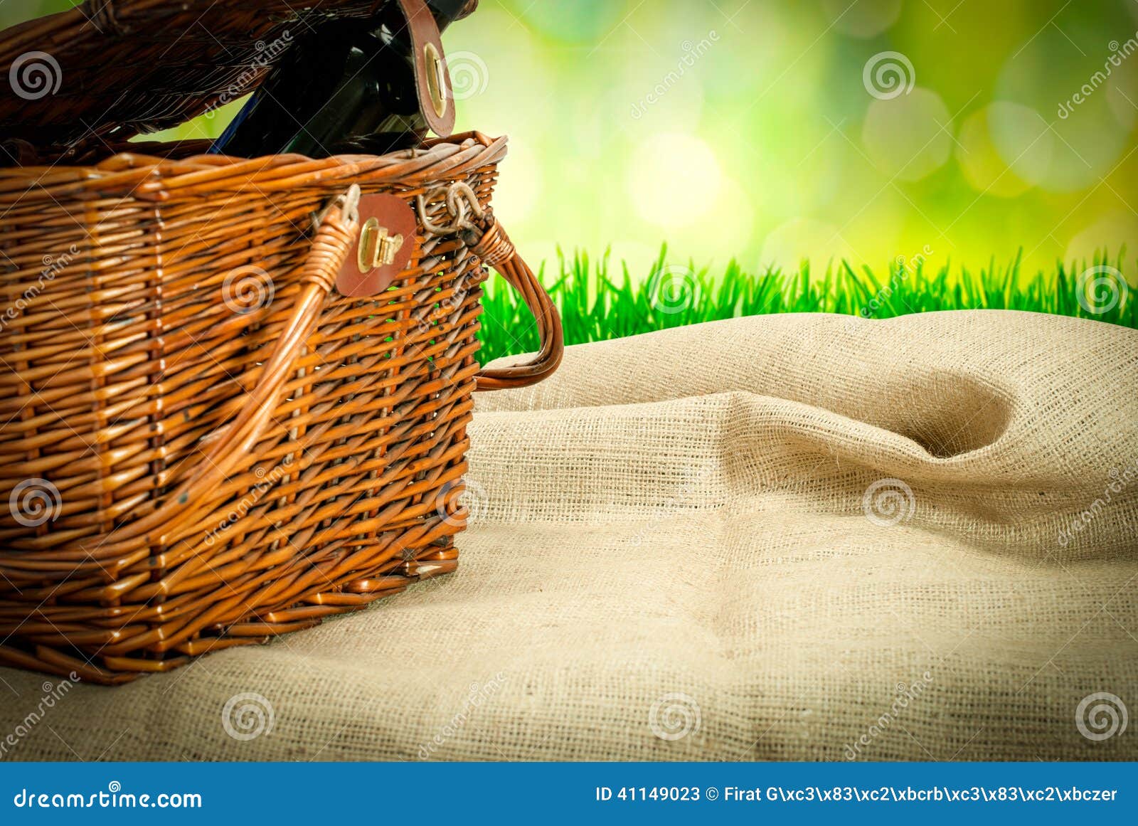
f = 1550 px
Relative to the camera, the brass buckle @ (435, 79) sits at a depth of 78 centimeters.
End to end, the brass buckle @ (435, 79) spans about 4 centimeters.
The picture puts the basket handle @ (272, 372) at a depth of 66 centimeters.
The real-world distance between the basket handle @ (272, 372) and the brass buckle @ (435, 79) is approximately 20 centimeters.
